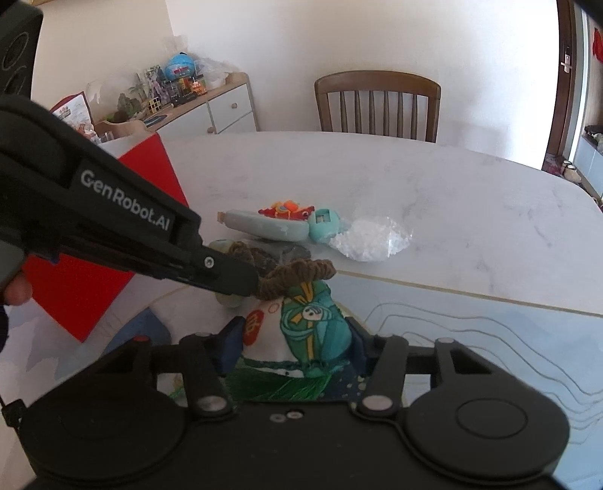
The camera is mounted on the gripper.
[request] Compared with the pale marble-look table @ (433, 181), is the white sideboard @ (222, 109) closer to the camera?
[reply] No.
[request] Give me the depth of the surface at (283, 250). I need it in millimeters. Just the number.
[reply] 221
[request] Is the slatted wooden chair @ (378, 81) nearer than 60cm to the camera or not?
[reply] No.
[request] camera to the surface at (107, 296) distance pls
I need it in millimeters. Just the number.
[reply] 232
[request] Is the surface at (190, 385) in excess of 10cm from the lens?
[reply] No.
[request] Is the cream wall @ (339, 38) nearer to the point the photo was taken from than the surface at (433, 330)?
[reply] No.
